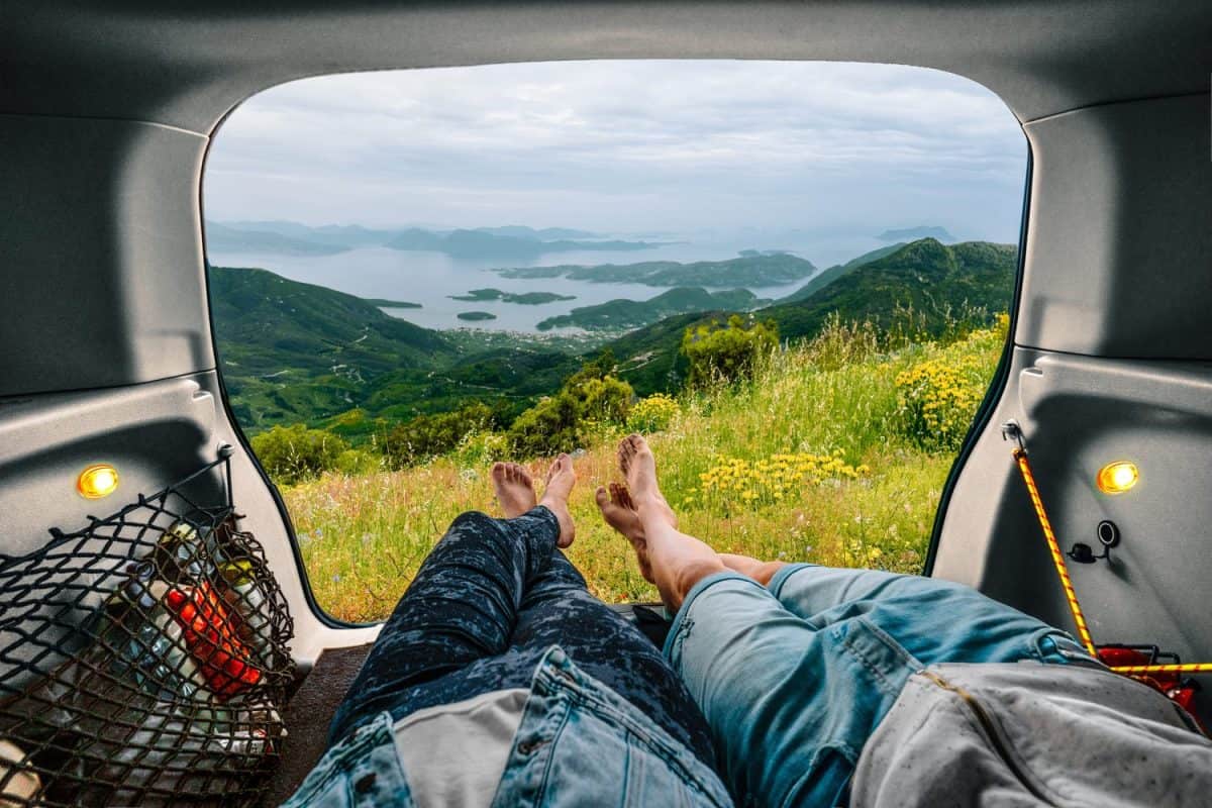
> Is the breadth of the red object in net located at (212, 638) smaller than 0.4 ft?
Yes.
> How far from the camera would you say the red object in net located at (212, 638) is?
4.5 ft.
